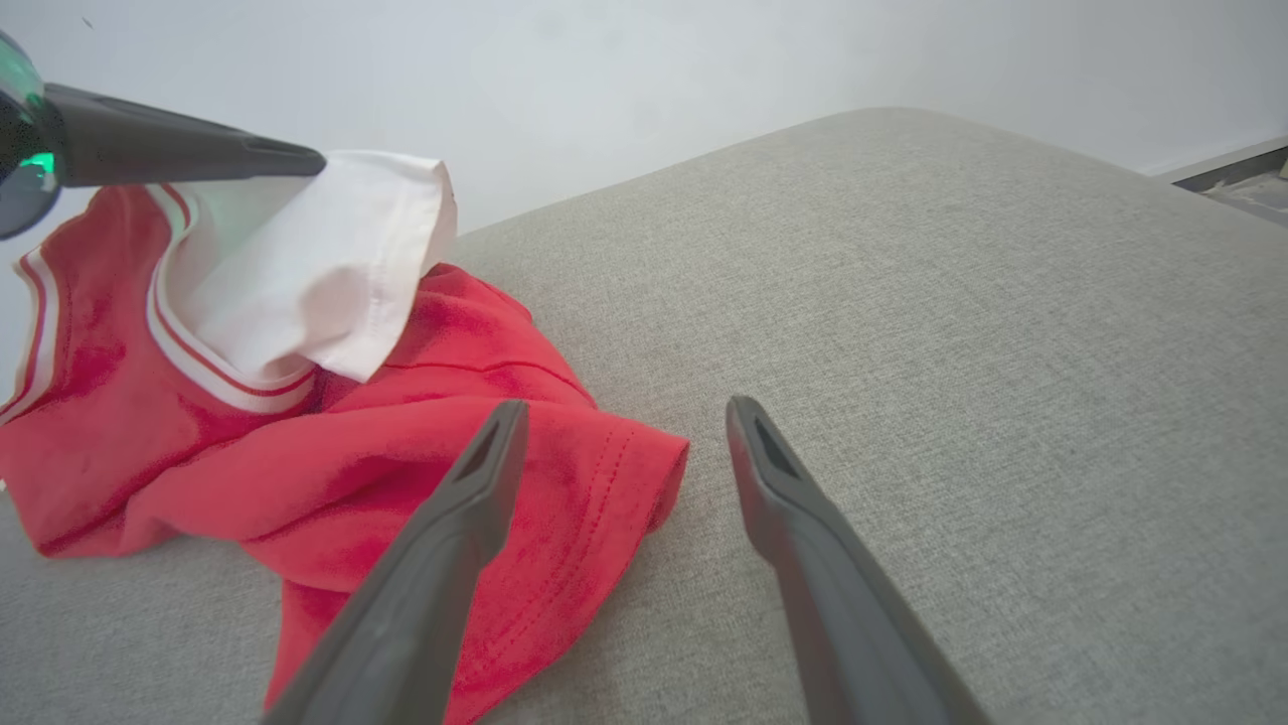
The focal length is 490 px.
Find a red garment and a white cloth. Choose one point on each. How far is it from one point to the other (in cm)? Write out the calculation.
Red garment: pixel (141, 461), depth ~ 19.5 cm
White cloth: pixel (302, 255), depth ~ 20.5 cm
Difference across the image ~ 10.8 cm
Depth difference = 20.5 - 19.5 = 1.0 cm
Distance = sqrt(difference across the image**2 + depth difference**2) = sqrt(10.8**2 + 1.0**2) = 10.8 cm
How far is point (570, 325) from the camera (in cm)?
24.4
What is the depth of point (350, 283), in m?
0.205
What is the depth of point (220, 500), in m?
0.170
